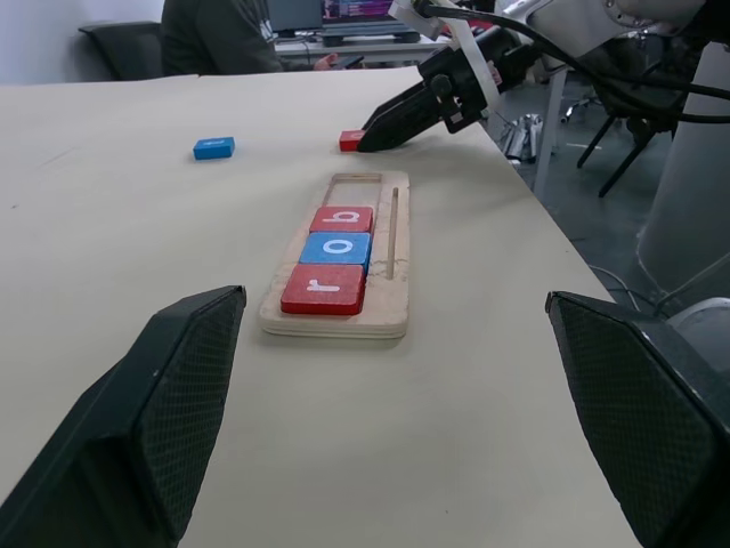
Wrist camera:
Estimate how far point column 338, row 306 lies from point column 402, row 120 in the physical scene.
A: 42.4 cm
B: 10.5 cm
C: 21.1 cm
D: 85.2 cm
C

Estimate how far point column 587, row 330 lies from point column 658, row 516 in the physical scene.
3.2 cm

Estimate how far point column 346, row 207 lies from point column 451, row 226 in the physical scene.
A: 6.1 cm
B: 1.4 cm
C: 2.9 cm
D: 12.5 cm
A

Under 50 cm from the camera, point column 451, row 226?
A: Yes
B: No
A

